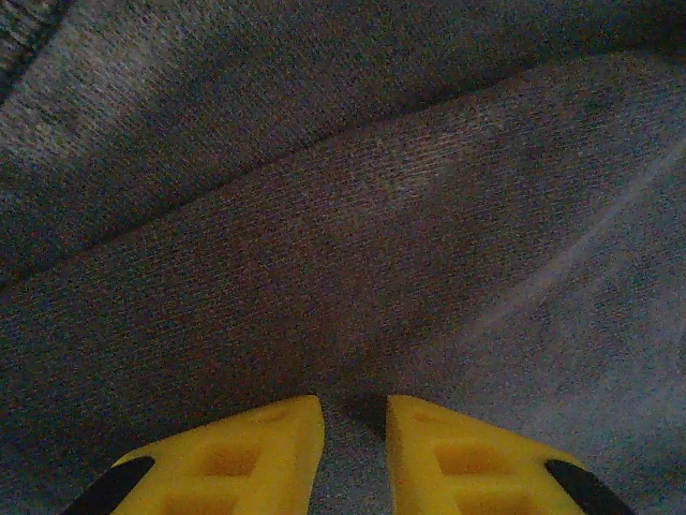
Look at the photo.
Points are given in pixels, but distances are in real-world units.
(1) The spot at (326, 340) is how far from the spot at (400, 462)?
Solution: around 28mm
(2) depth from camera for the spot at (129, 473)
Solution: around 60mm
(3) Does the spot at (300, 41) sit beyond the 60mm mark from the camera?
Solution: yes
